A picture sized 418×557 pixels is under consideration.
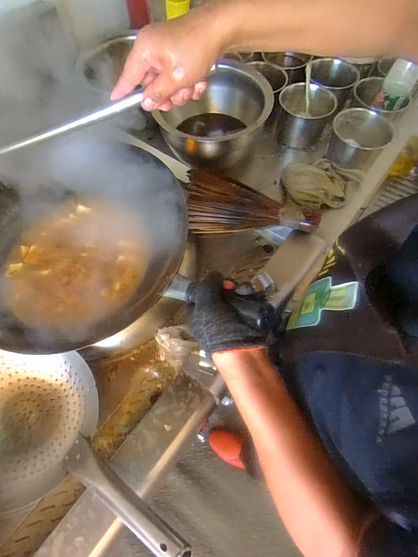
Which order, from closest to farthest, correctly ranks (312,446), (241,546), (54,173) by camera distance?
1. (312,446)
2. (54,173)
3. (241,546)

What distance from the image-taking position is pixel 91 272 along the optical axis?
1.764 ft

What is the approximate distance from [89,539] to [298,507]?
1.072 feet

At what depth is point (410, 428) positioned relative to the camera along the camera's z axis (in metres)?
0.210

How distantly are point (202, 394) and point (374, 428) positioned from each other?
1.081ft

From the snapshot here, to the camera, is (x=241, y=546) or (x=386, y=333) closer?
(x=386, y=333)

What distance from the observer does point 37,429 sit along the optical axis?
54.4 centimetres

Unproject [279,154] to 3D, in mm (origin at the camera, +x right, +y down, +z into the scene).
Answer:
(187, -330, 820)

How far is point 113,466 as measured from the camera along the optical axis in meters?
0.471

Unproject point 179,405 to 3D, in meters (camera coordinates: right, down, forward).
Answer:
(-0.050, 0.212, 0.514)

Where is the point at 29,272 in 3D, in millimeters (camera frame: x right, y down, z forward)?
(-315, -11, 540)

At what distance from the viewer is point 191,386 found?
0.526 m

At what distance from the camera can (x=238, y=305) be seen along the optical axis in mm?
341

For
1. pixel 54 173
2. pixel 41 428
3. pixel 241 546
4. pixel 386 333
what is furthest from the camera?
pixel 241 546

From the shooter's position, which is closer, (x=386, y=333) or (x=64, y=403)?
(x=386, y=333)

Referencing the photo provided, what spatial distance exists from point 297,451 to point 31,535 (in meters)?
0.468

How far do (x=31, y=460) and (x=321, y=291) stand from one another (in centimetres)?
54.2

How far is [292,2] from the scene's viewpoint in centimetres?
30.8

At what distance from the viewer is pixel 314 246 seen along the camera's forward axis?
680mm

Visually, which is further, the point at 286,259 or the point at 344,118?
the point at 344,118

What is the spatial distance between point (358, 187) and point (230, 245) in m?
0.339

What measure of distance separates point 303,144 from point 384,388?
0.742 m

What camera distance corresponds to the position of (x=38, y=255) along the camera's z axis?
0.555 m
